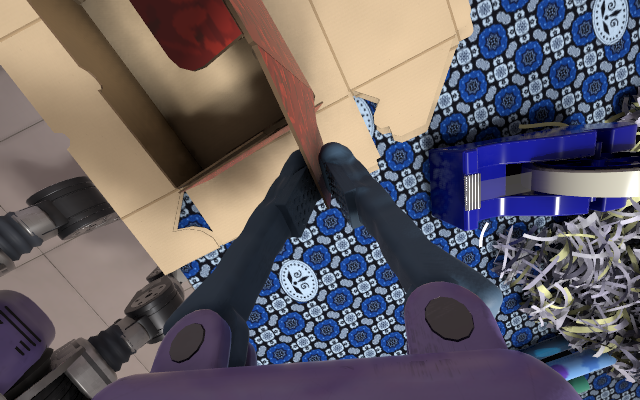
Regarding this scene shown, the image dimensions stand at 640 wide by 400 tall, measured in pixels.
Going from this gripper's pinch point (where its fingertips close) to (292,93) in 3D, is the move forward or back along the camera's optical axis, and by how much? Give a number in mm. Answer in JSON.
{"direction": "back", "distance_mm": 46}

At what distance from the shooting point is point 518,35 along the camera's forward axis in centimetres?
24.5

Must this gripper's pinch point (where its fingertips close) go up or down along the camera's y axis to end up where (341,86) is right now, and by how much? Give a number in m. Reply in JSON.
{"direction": "up", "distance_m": 0.092}

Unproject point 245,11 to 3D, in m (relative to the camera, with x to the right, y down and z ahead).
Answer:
(-0.020, -0.052, 0.066)

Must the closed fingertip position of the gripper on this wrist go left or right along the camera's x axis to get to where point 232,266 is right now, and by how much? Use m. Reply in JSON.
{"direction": "left", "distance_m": 0.031}

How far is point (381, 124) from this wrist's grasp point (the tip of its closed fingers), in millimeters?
141

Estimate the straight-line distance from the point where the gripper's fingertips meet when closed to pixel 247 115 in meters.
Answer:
0.133

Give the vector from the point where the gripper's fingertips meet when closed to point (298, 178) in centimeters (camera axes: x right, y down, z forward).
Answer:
(-1.1, 0.8, -2.3)

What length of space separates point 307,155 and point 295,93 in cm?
2.5

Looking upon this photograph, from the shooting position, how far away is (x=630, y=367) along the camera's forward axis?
1.002 ft

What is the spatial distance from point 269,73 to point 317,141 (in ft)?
0.240

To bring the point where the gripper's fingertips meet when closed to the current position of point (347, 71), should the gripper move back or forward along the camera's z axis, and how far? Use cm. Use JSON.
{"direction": "forward", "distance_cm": 9.8}

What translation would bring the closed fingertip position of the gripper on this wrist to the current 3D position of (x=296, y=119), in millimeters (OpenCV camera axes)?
(-9, -11, -48)

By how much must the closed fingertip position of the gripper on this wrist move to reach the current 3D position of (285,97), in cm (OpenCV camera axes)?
(-1.2, -1.4, -5.9)

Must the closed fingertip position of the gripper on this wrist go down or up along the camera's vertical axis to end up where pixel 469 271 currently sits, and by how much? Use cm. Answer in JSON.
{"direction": "down", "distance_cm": 3.6}

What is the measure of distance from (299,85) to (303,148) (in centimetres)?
3.9

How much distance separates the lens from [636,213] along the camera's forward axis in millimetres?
267

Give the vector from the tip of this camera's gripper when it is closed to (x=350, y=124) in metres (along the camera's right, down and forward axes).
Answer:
(0.030, -0.058, 0.109)

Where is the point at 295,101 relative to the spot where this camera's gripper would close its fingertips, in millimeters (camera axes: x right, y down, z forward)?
(-10, -19, -43)

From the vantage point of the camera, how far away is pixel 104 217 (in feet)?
1.999
